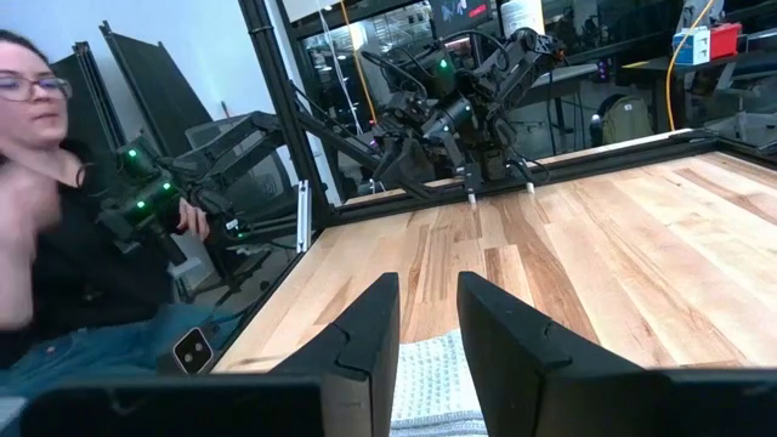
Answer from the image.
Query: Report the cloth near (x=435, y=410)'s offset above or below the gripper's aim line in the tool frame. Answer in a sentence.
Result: The gripper's vertical error to the cloth near (x=435, y=410), expressed in its own frame, is 0.181 metres down.
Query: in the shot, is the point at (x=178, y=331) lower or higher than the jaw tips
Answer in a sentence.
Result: In the shot, the point at (x=178, y=331) appears lower than the jaw tips.
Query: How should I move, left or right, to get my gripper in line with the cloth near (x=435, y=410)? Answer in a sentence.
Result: To bring the tool in line with the cloth near (x=435, y=410), nudge it right.
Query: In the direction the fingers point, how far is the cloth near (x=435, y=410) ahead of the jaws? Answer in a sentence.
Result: For the fingertips to be even with the cloth near (x=435, y=410), the arm must advance 0.130 metres.
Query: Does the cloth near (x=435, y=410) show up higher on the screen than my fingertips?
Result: No.
